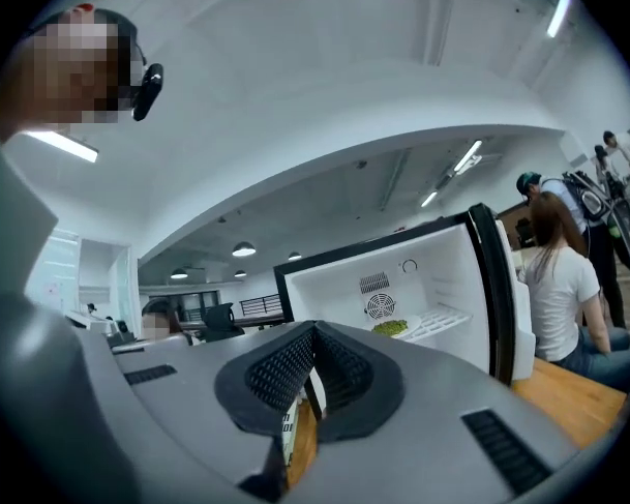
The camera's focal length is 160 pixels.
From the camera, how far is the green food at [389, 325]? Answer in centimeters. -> 36.5 cm
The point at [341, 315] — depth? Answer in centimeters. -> 46.0 cm
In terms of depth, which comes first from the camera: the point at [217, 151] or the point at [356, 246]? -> The point at [356, 246]
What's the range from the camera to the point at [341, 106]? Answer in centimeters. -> 120.0 cm
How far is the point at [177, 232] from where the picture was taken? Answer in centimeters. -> 163.3 cm
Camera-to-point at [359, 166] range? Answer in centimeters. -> 247.6 cm
